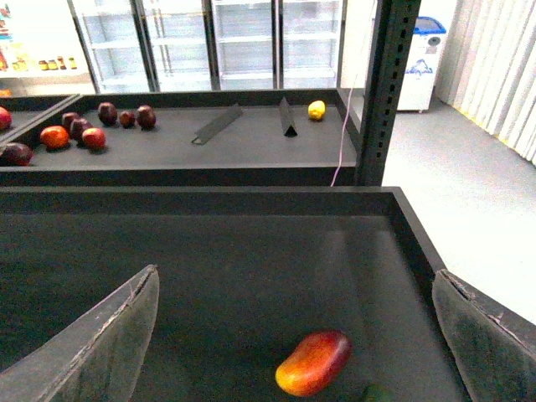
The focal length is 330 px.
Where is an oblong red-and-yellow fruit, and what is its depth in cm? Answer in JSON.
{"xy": [316, 360], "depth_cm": 45.9}
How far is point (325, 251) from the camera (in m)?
0.725
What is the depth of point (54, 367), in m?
0.062
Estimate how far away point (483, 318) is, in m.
0.078
